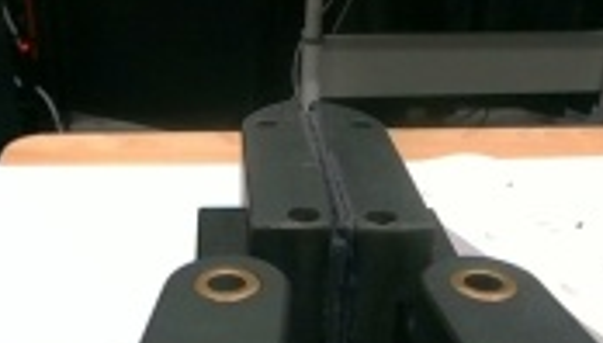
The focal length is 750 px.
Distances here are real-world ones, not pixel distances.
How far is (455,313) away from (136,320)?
250 millimetres

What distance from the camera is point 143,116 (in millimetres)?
2197

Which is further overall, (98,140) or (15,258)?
(98,140)

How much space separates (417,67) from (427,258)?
1.85m

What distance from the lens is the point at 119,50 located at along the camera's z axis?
211.9 cm

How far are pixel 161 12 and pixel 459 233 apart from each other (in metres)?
1.88

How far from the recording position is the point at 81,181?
421 mm

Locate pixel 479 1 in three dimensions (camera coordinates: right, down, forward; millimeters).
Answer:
(518, -494, 2256)

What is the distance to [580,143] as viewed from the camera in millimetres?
532

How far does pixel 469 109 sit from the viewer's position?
246.2 centimetres

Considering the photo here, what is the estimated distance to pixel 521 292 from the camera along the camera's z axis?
3.05 inches

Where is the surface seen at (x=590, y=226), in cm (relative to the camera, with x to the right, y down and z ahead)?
(12.3, 2.4, 32.9)

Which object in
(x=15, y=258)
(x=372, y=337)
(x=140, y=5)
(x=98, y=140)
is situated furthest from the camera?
(x=140, y=5)

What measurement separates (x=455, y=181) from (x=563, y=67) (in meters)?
1.69

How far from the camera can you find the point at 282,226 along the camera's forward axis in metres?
0.09

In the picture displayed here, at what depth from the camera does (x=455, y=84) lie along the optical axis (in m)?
1.93

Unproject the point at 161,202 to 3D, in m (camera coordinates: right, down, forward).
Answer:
(-0.076, 0.017, 0.401)

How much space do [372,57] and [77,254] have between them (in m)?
1.59

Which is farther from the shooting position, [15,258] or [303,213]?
[15,258]

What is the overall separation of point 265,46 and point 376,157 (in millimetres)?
2096

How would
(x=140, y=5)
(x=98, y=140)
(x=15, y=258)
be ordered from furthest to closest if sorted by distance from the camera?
(x=140, y=5), (x=98, y=140), (x=15, y=258)

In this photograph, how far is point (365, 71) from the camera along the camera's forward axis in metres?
1.89
